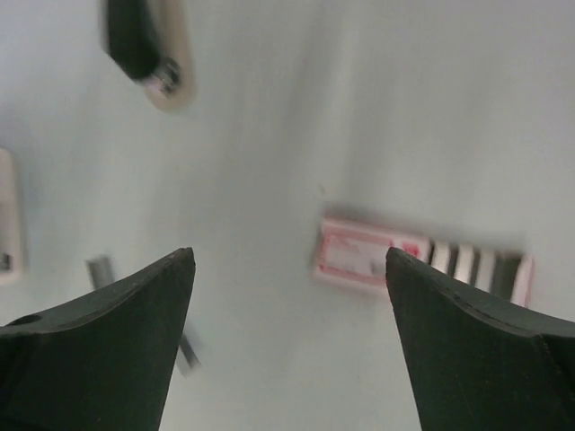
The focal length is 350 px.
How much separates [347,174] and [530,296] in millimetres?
134

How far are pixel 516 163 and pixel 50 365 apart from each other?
0.245 meters

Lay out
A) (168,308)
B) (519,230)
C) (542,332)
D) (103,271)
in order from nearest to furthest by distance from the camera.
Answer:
(542,332)
(168,308)
(519,230)
(103,271)

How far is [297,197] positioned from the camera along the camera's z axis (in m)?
0.236

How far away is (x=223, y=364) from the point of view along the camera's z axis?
0.237 m

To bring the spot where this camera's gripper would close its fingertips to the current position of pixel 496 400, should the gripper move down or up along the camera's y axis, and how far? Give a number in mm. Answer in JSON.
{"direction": "down", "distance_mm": 21}

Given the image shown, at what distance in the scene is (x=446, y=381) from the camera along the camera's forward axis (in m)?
0.093

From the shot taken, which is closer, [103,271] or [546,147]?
[546,147]

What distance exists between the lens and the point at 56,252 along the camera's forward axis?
264 millimetres

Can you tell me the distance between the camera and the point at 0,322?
267mm

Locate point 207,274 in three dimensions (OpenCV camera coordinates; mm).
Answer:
(-59, 39, 243)

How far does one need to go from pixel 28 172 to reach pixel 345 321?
26.6cm

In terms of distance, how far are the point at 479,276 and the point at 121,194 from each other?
24.9 centimetres

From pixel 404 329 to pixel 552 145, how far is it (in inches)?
6.68

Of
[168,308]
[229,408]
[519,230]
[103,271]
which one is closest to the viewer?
[168,308]

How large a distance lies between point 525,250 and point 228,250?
188mm

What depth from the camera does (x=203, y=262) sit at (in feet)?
0.801

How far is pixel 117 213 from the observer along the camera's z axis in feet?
0.844

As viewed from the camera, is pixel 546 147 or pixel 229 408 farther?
pixel 229 408

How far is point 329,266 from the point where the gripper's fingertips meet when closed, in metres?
0.076

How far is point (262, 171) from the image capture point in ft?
0.791

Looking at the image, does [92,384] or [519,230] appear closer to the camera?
[92,384]

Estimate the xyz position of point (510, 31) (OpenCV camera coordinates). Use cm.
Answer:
(13.9, -11.8, 22.0)

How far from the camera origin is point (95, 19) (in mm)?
272

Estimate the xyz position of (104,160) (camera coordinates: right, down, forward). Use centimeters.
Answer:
(-14.0, -4.3, 26.2)

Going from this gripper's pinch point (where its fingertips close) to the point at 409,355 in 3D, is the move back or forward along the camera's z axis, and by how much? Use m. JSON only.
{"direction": "back", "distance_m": 0.028}

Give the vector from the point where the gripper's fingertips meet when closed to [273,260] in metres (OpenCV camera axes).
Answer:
(-0.011, 0.012, 0.087)
